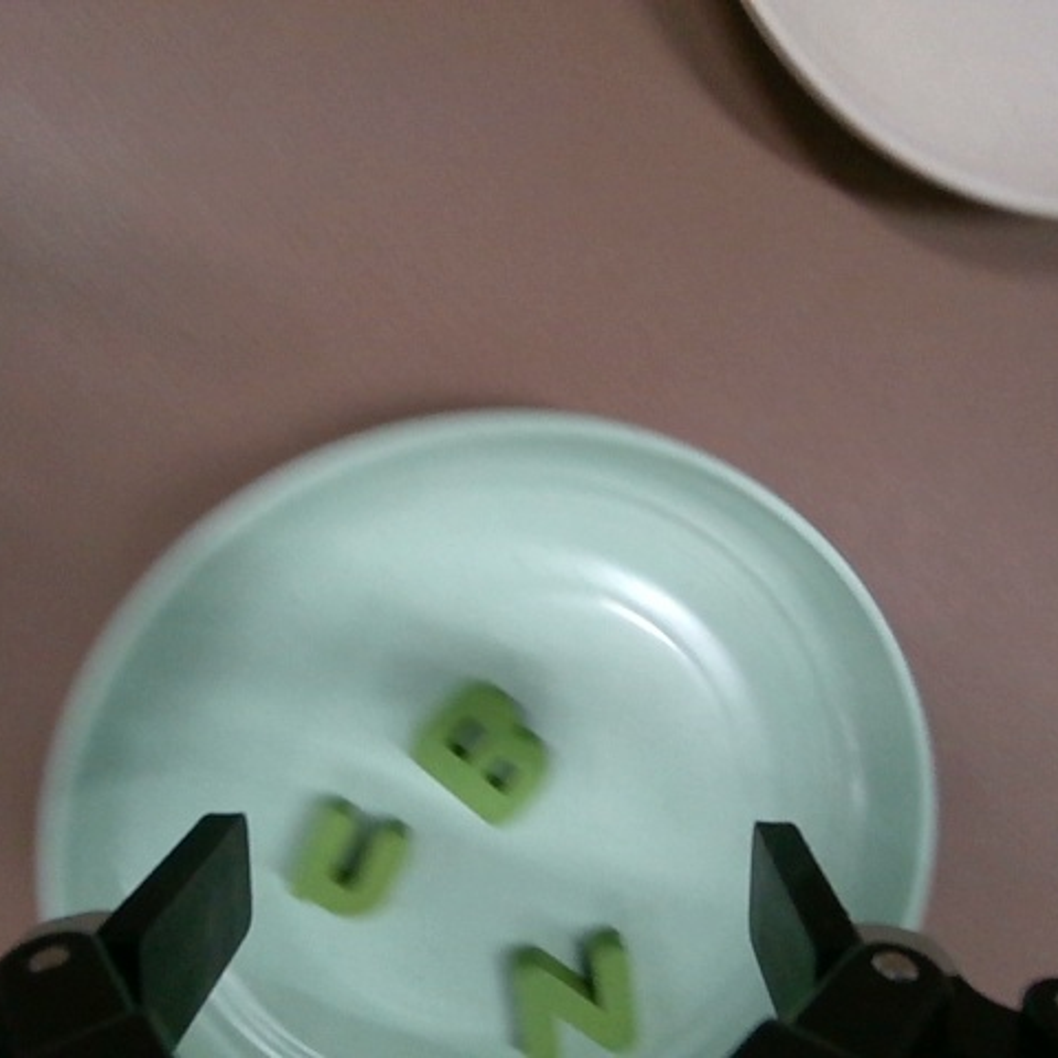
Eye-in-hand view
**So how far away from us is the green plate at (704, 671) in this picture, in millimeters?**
Approx. 210 mm

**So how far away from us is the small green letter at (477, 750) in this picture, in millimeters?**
Approx. 197 mm

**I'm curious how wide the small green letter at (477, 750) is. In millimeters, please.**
Approx. 30 mm

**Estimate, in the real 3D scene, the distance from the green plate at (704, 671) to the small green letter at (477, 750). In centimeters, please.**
Approx. 5.8 cm

